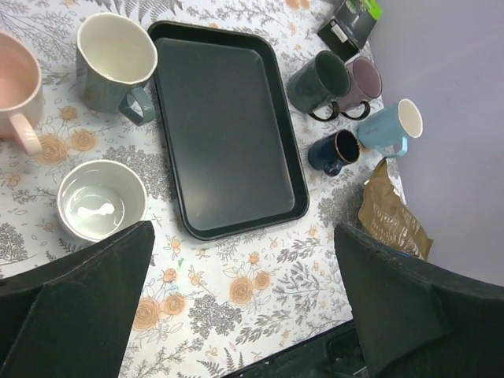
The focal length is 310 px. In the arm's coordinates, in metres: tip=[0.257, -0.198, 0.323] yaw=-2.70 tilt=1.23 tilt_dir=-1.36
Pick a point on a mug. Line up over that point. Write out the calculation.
Mug: at (101, 198)
Where the gripper would land: (116, 259)
Offset right in the image ~ -0.027 m
Offset up in the image ~ 0.076 m
Image right, in the arm's axes = (cos(yaw), sin(yaw)) = (cos(-2.70), sin(-2.70)) = (-0.904, -0.427)
Image up, in the arm's axes = (-sin(yaw), cos(yaw)) = (0.427, -0.904)
Move = offset right * image right + offset up * image up = -0.027 * (-0.904, -0.427) + 0.076 * (0.427, -0.904) = (0.057, -0.057) m
Goal = tip + move = (0.257, -0.198) + (0.057, -0.057) = (0.314, -0.255) m
Length of the move = sqrt(0.057**2 + (-0.057)**2) = 0.081 m
Lined up before the move (within 0.02 m)? 0.081 >= 0.02, so no
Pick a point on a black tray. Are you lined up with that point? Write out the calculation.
Black tray: at (227, 133)
Where the gripper would land: (116, 259)
Offset right in the image ~ 0.149 m
Offset up in the image ~ 0.213 m
Image right, in the arm's axes = (cos(yaw), sin(yaw)) = (cos(-2.70), sin(-2.70)) = (-0.904, -0.427)
Image up, in the arm's axes = (-sin(yaw), cos(yaw)) = (0.427, -0.904)
Move = offset right * image right + offset up * image up = 0.149 * (-0.904, -0.427) + 0.213 * (0.427, -0.904) = (-0.044, -0.256) m
Goal = tip + move = (0.257, -0.198) + (-0.044, -0.256) = (0.213, -0.454) m
Length of the move = sqrt((-0.044)**2 + (-0.256)**2) = 0.260 m
Lined up (within 0.02 m)? 0.260 >= 0.02, so no
